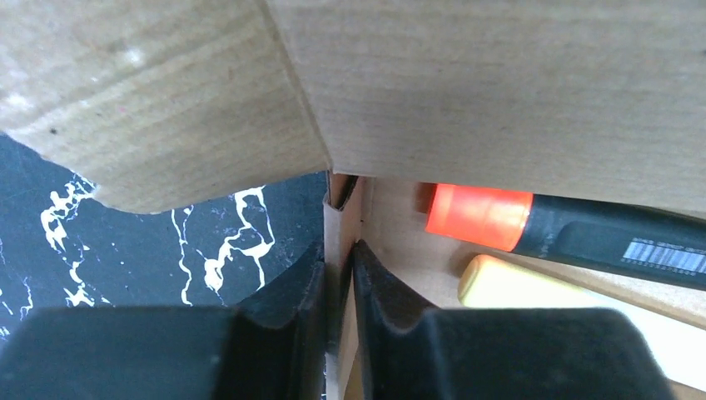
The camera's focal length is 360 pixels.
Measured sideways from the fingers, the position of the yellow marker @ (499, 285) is 6.1 cm right.
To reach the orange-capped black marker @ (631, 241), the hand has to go right.
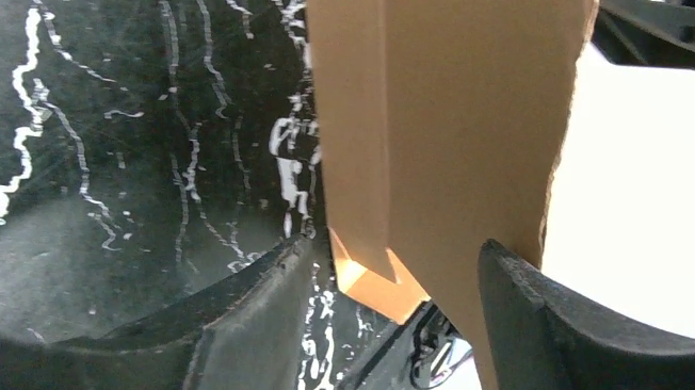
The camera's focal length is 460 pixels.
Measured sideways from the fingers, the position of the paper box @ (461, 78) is 2.3 cm right.
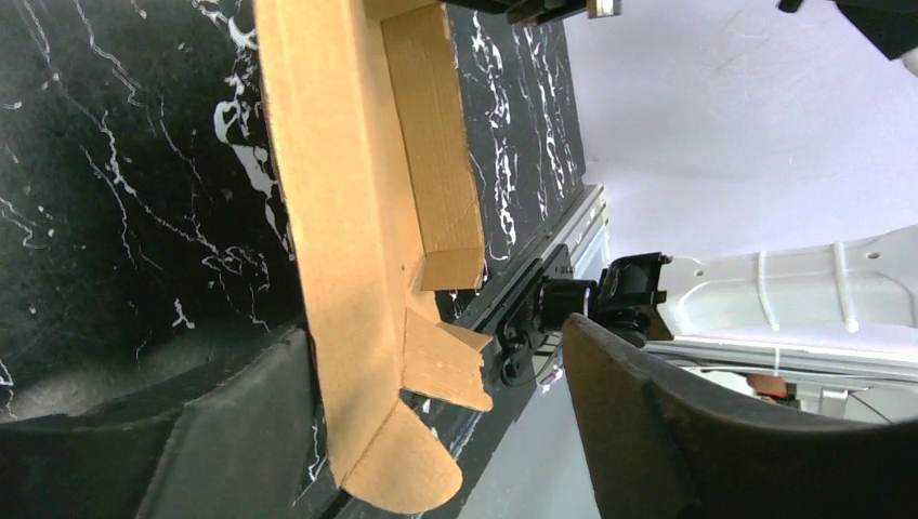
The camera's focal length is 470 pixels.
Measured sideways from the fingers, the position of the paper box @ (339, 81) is 2.7 cm left.
